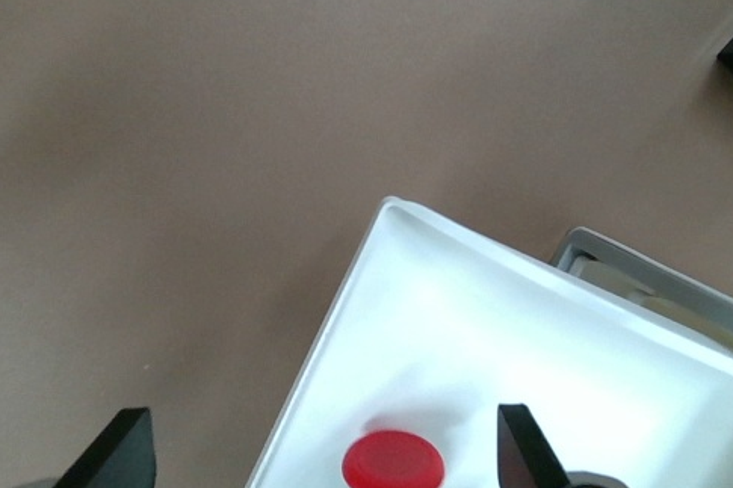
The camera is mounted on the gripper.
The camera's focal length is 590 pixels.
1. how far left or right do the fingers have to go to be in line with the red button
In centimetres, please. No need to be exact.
2 cm to the right.
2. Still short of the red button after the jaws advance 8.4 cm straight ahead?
Nope.
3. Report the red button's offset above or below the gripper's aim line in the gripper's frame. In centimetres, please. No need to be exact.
5 cm down.
